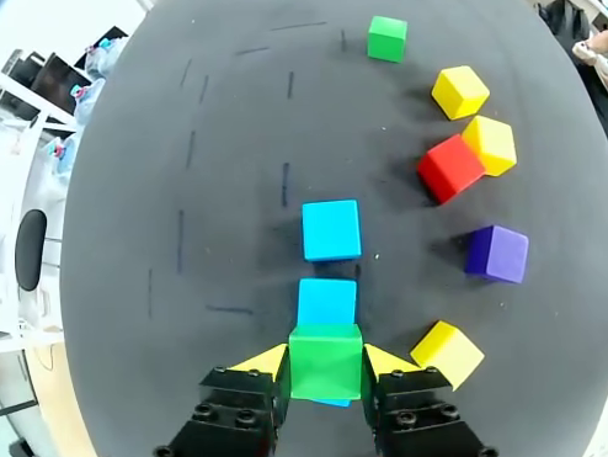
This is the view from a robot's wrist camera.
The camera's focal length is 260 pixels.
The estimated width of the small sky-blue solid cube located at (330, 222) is 0.03 m.
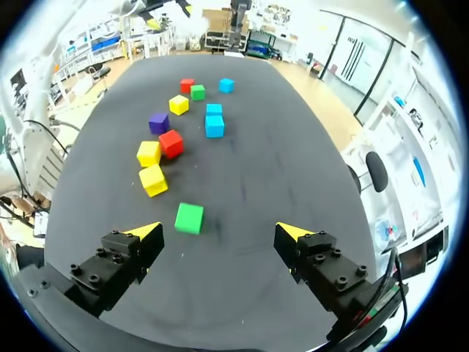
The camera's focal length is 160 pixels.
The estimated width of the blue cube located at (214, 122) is 0.03 m.
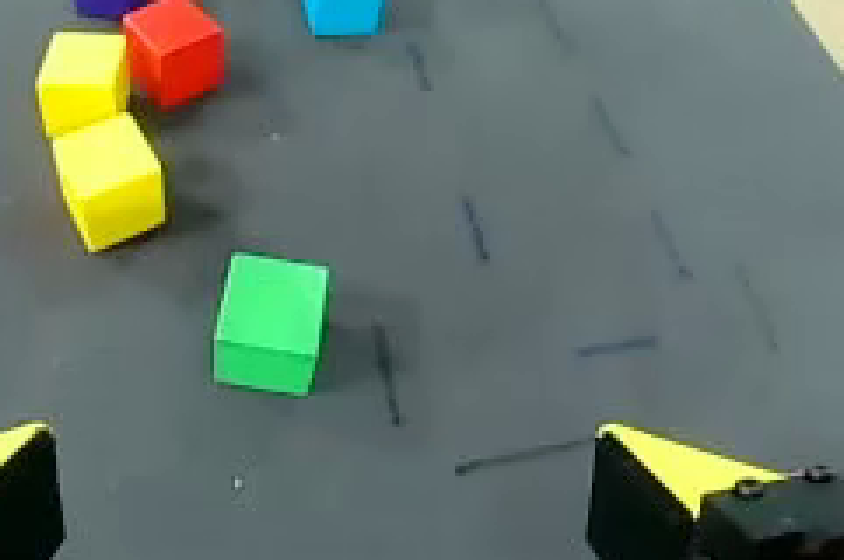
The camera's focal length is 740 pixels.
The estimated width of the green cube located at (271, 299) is 0.03 m.
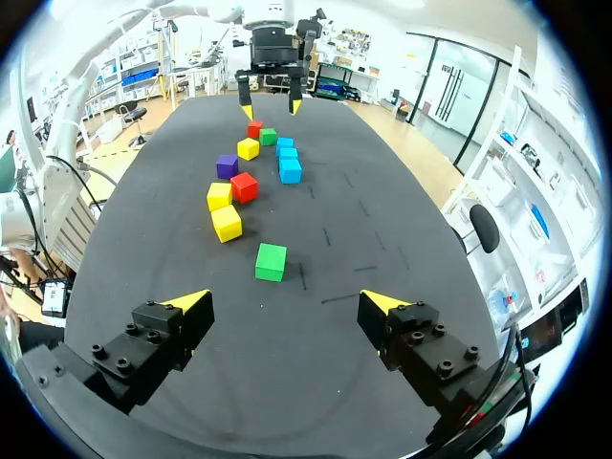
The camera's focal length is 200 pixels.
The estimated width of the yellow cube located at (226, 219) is 0.03 m.
